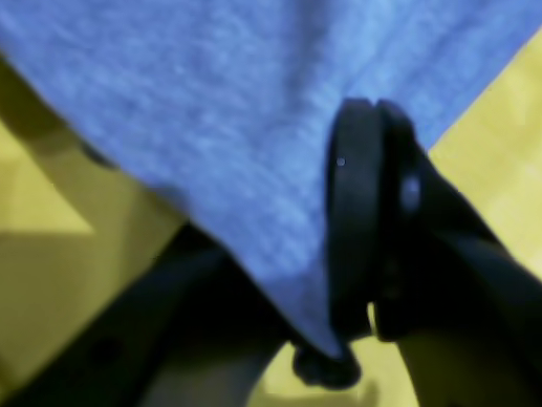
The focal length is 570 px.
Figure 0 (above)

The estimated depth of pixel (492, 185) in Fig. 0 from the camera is 22.9 centimetres.
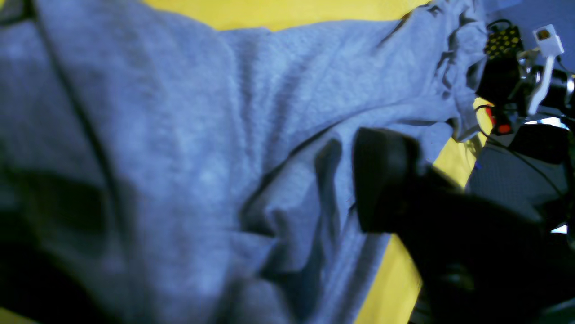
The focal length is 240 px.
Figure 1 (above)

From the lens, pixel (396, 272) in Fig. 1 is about 19.2 centimetres away.
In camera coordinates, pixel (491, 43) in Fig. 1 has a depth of 81.6 centimetres.
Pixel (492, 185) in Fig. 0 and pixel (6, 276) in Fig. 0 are 17.8 centimetres apart.
